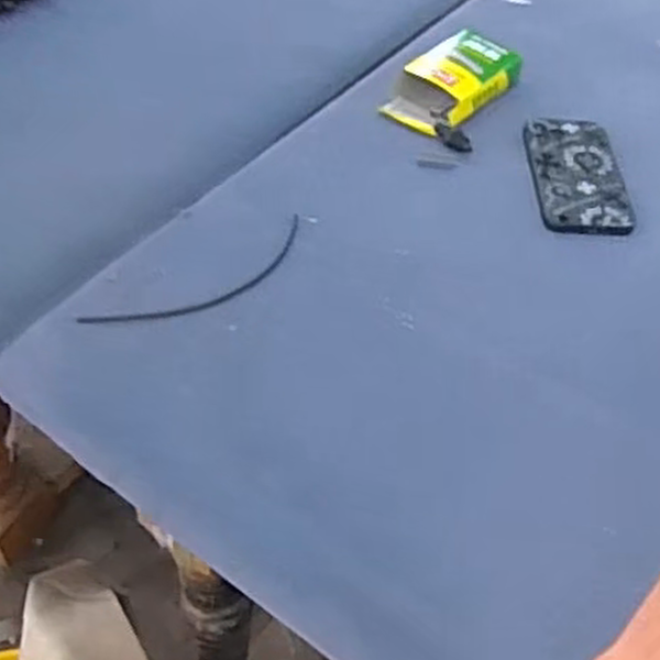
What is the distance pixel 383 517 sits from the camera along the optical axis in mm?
602

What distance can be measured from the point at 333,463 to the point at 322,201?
0.920 ft

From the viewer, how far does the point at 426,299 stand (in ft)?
2.355

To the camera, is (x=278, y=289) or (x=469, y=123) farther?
(x=469, y=123)

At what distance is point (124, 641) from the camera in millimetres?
844

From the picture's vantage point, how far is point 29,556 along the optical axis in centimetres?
134.3

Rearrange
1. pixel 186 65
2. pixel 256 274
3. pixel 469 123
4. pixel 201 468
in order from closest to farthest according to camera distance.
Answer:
pixel 201 468 < pixel 256 274 < pixel 469 123 < pixel 186 65

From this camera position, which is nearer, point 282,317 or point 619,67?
point 282,317

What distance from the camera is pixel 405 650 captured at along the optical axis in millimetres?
552

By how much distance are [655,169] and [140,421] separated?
0.534 meters

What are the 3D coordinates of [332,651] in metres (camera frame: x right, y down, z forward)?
(0.002, 0.206, 0.553)

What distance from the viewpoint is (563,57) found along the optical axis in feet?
3.193

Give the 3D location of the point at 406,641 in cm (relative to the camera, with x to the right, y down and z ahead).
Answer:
(4.9, 20.0, 55.5)

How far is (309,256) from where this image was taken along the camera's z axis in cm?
75.7

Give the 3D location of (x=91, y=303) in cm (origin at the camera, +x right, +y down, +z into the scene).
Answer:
(-20.0, -2.3, 72.0)

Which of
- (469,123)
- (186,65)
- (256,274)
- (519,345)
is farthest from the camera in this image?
(186,65)

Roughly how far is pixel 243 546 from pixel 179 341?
186 millimetres

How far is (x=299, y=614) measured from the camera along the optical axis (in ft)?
1.850

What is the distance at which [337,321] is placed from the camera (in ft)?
2.297

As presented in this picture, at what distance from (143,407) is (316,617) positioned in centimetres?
20.1

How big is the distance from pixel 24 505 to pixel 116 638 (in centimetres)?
55.7

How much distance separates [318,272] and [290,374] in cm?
11.6

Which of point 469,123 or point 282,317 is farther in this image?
point 469,123
